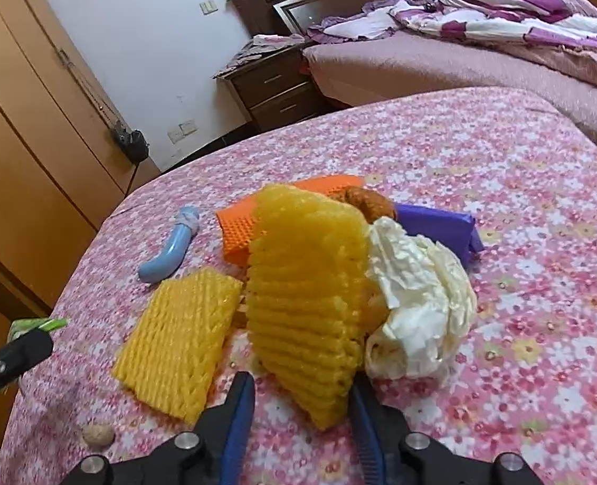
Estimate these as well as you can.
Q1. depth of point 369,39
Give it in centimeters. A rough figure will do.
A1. I'd say 134 centimeters.

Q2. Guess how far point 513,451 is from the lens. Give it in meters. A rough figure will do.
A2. It's roughly 0.08 meters from the lens.

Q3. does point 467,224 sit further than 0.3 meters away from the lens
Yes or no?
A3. No.

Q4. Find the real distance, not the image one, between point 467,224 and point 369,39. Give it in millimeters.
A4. Just about 1599 millimeters.

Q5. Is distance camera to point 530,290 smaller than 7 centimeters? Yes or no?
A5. No.

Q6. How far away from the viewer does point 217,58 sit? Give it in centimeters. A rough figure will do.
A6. 172 centimeters from the camera.

